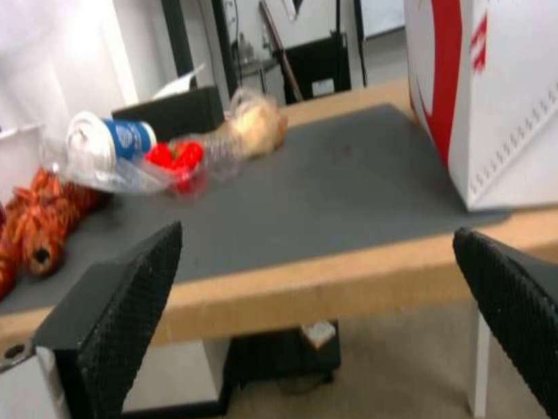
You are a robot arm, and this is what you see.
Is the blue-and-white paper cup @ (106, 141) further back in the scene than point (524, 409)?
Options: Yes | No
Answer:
No
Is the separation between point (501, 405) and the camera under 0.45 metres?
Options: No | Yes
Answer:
No
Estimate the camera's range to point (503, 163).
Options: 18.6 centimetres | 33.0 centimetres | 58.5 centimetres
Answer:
18.6 centimetres
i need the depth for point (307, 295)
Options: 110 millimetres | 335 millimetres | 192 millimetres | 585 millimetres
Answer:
192 millimetres
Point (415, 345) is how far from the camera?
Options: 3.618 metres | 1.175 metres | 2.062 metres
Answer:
1.175 metres
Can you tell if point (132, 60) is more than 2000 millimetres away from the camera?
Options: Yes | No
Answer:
No
